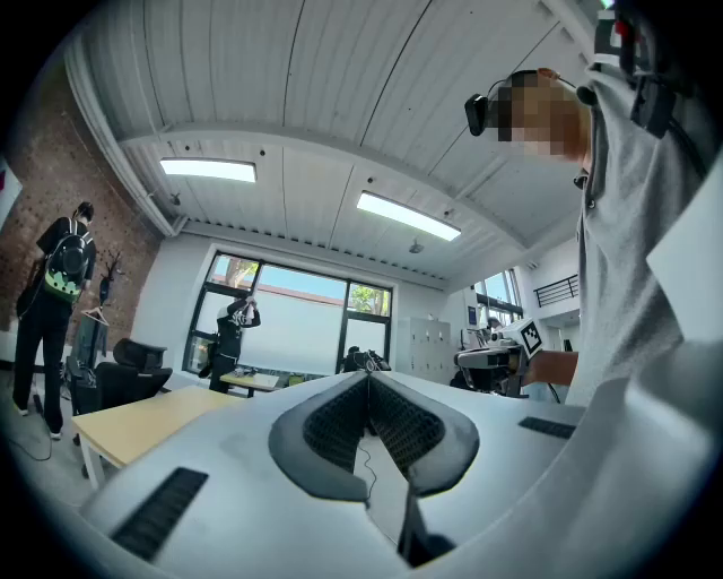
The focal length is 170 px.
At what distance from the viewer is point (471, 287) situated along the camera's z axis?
13.325 ft

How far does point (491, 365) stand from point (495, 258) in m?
2.961

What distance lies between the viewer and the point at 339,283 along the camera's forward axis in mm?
3248

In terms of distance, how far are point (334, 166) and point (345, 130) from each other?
0.380 meters

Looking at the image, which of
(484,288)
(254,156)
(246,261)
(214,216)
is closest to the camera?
(254,156)

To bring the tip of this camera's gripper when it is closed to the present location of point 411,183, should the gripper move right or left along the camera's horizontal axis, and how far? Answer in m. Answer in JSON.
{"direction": "right", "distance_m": 0.419}

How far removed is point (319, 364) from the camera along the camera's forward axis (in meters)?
2.679

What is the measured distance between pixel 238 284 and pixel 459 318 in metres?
4.522

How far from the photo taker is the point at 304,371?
100.95 inches

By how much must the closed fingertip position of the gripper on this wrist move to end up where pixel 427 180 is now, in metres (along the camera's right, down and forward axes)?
(0.586, -1.078, 1.299)

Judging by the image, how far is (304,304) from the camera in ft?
9.525

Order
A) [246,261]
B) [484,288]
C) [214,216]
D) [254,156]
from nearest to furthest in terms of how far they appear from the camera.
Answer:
[254,156], [214,216], [246,261], [484,288]

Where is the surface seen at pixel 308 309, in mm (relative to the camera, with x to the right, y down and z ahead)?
(-985, 373, 2906)

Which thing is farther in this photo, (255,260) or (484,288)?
(484,288)

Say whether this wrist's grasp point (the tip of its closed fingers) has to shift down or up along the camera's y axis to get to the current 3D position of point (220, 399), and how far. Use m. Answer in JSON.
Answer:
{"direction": "down", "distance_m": 0.697}

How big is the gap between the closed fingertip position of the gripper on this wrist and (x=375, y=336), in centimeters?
314.7

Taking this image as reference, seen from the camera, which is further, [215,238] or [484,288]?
[484,288]

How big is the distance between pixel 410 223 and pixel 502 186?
1114mm

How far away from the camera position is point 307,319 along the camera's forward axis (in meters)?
2.850

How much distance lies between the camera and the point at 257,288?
2.675 meters

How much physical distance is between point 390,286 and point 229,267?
3.081m

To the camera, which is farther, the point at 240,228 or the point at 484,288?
the point at 484,288

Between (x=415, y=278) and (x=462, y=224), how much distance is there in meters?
1.537

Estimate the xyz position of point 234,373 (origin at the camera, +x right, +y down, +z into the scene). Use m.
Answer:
(-1.534, 1.008, 1.593)

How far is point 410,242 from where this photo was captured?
251.2cm

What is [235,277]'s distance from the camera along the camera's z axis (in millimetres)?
2590

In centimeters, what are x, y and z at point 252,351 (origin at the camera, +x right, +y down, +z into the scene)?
(-181.5, 101.8, 237.2)
